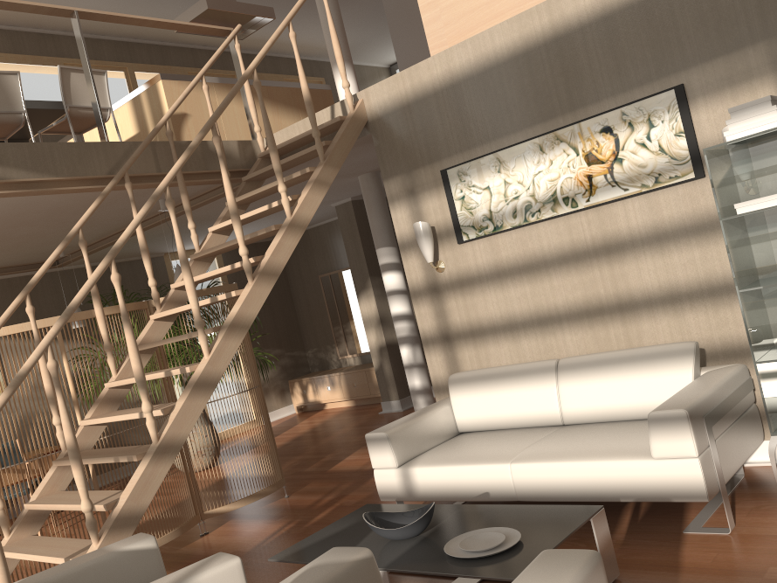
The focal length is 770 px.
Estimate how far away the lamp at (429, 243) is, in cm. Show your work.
Edge pixels: (421, 220), (438, 272)
True size: about 35.6 cm
Size in pixels = sqrt((438 - 421)^2 + (272 - 220)^2) = 55 px
Depth = focal length * true size / size in pixels = 770 * 35.6 / 55 = 498.4 cm
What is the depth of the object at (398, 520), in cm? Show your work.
Edge pixels: (363, 518), (434, 508)
True size: about 30.5 cm
Size in pixels = sqrt((434 - 363)^2 + (518 - 508)^2) = 72 px
Depth = focal length * true size / size in pixels = 770 * 30.5 / 72 = 326.2 cm
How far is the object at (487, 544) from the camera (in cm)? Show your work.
Edge pixels: (444, 551), (520, 534)
True size: about 29.5 cm
Size in pixels = sqrt((520 - 444)^2 + (551 - 534)^2) = 78 px
Depth = focal length * true size / size in pixels = 770 * 29.5 / 78 = 291.2 cm
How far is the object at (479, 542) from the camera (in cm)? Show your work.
Edge pixels: (460, 542), (505, 539)
True size: about 17.2 cm
Size in pixels = sqrt((505 - 460)^2 + (542 - 539)^2) = 45 px
Depth = focal length * true size / size in pixels = 770 * 17.2 / 45 = 294.3 cm
